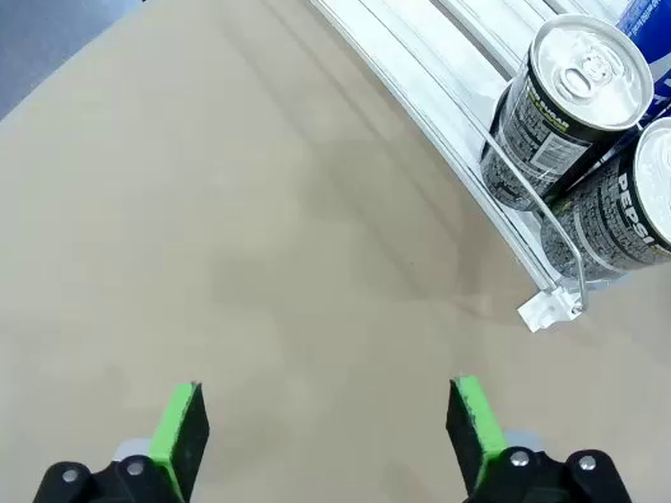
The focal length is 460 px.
<question>Guess how far the point at (x=383, y=466) is from the lens. Round it.</question>
<answer>About 25 centimetres</answer>
<question>The point at (x=369, y=301) or the point at (x=586, y=108): which one is nearer the camera?</question>
<answer>The point at (x=586, y=108)</answer>
<question>Is the point at (x=543, y=413) less than 10 centimetres out from the lens?</question>
<answer>No</answer>
